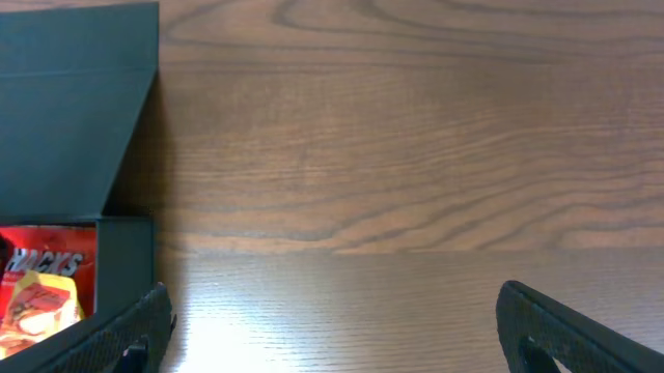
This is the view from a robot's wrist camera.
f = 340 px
> alignment move for the yellow-and-orange packet? Use inches. Format: JSON Count right and up as positive.
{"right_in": -8.7, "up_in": -5.0}
> Fingertips to the red pack: how far? Use inches. Format: JSON
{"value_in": 12.7}
